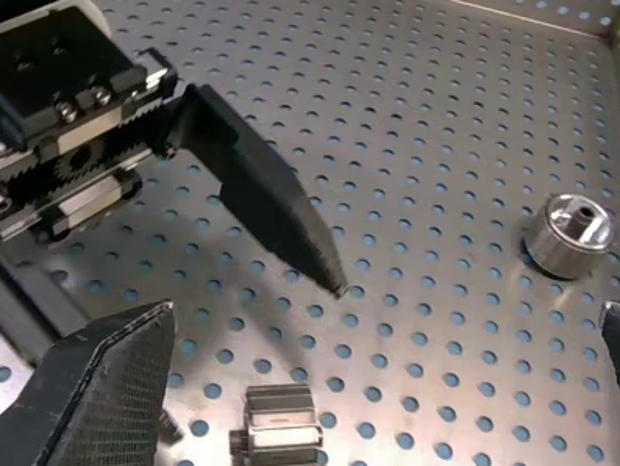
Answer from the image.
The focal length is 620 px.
Is the spot at (42, 412) or is the spot at (374, 385) the farther one from the camera? Looks like the spot at (374, 385).
Which one is less deep in the scene, the spot at (455, 179) or the spot at (217, 355)? Going with the spot at (217, 355).
Give an estimate of the distance between the spot at (42, 412) and the spot at (381, 61). Answer in centimeters. I'd say 33.8 cm.
What is the distance between the camera and the spot at (372, 372), in centimeters? The depth is 24.0 cm.
What is the distance between the camera and the spot at (381, 61), in centimeters? 37.2 cm, roughly.
Guess how far the spot at (171, 69) is from the lens. Answer in centimeters. Around 18.1 cm.
